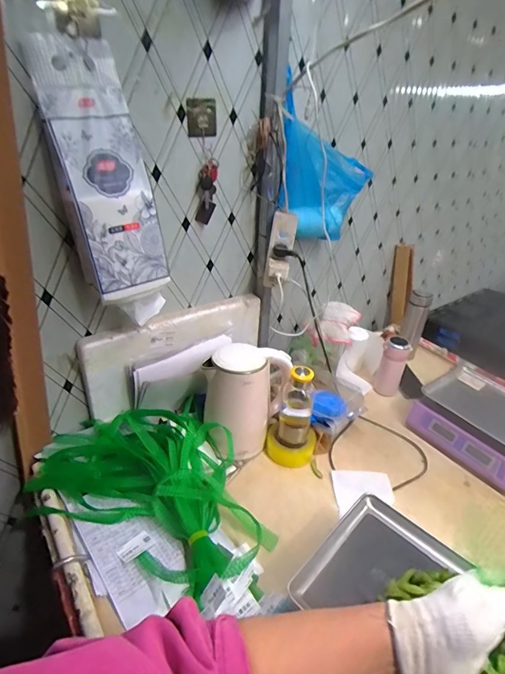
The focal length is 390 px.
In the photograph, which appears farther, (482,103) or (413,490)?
(482,103)

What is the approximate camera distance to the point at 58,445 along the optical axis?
2.727 ft

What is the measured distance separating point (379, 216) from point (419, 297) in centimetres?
28.3

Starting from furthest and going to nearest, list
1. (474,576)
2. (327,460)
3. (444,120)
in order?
(444,120) > (327,460) > (474,576)

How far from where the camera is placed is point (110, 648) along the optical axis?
26.7 centimetres

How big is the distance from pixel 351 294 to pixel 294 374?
0.60m

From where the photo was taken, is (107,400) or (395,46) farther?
(395,46)

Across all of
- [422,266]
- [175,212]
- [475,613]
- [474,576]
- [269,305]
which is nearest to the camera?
[475,613]

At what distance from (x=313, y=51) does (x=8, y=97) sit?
0.61 m

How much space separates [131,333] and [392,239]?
0.95 metres

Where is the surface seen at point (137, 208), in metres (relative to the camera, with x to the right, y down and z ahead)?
(-0.191, -0.214, 0.642)

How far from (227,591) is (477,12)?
1.55 meters

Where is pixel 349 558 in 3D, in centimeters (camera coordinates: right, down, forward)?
(15.4, 35.2, 61.8)

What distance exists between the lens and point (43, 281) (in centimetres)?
69.7

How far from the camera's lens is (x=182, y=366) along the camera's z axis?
2.855 ft

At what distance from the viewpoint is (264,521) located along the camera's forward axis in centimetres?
76.1

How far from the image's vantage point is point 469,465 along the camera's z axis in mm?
880

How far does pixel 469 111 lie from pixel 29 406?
155.6 cm

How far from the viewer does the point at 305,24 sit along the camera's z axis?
2.554 feet

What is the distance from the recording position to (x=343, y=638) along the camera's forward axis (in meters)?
0.32

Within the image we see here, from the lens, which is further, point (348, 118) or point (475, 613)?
point (348, 118)

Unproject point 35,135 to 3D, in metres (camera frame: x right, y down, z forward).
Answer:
(-0.339, -0.315, 0.606)

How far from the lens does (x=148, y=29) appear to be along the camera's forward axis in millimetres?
625
